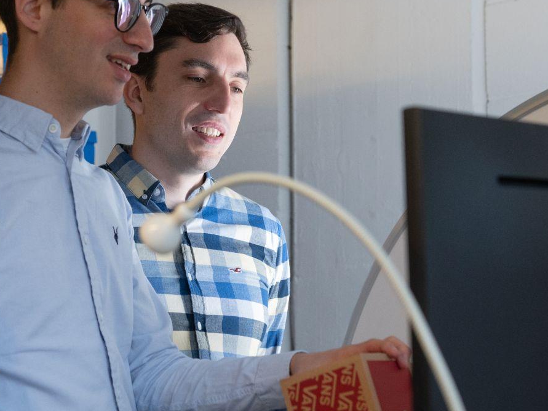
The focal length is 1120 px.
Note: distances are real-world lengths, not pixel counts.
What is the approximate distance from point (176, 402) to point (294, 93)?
2.10 meters

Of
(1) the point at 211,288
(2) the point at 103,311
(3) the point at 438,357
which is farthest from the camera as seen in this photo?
(1) the point at 211,288

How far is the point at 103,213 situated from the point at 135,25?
11.0 inches

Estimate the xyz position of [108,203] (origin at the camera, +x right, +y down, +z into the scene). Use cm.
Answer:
(-24, 0, 162)

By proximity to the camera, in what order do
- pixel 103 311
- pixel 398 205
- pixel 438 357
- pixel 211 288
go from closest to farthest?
pixel 438 357, pixel 103 311, pixel 211 288, pixel 398 205

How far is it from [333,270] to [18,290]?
2.05 meters

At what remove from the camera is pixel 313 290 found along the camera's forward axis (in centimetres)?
346

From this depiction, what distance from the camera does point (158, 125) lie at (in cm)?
228

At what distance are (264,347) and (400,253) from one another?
0.64m

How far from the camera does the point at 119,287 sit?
1599 mm

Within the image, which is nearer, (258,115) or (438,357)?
(438,357)

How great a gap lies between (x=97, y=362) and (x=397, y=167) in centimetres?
187

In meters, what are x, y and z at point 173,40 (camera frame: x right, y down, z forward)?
(-0.21, -0.35, 2.35)

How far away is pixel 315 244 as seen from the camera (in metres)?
3.46

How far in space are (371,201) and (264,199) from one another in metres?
0.50

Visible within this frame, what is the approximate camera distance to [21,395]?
1.40 meters

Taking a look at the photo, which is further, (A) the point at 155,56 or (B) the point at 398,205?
(B) the point at 398,205

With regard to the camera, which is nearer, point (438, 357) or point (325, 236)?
point (438, 357)

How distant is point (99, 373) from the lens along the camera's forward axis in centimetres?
148

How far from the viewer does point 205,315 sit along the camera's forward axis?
2.15 meters

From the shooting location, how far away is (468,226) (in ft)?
2.78

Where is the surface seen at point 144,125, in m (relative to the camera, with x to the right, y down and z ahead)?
(-0.27, -0.17, 2.31)

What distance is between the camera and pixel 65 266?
1.48 metres
